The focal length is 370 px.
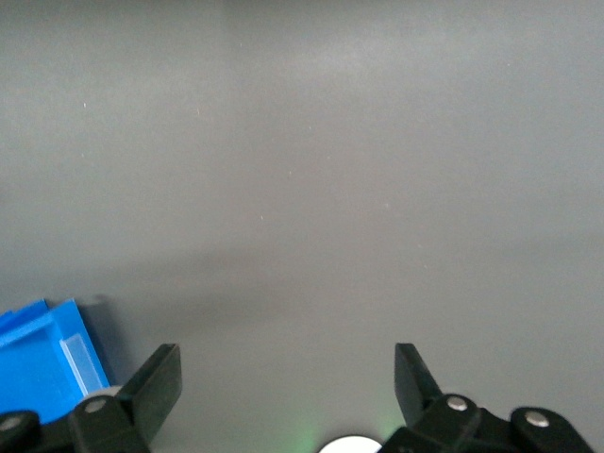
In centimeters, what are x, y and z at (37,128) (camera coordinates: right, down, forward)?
(-37.5, -13.9, 50.8)

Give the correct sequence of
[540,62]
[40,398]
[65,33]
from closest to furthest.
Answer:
[65,33] < [540,62] < [40,398]

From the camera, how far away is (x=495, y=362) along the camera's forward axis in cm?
63.2

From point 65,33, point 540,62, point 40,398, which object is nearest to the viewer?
point 65,33

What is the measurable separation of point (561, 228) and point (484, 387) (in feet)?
0.99

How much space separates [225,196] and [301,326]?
242 mm

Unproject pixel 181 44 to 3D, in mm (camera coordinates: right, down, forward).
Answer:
(-166, -248, 490)

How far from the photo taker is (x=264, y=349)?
23.86 inches

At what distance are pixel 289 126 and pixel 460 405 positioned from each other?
46.8 centimetres

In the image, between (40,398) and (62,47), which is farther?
(40,398)

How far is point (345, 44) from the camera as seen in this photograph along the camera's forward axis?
1.635 ft

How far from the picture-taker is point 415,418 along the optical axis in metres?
0.12

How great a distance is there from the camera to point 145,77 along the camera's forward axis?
0.50 m

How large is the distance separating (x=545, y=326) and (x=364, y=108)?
481mm

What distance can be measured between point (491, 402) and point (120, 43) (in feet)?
2.71

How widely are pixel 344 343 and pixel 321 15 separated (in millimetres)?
497

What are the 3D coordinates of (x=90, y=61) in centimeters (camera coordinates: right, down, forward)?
(-29.0, -22.5, 49.0)

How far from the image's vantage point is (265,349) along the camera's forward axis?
0.61m

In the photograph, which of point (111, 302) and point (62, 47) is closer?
point (62, 47)

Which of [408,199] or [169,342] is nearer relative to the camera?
[408,199]

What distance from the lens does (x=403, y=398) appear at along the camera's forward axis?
0.442 feet

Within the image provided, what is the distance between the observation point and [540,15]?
0.50 m

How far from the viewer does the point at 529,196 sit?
562mm
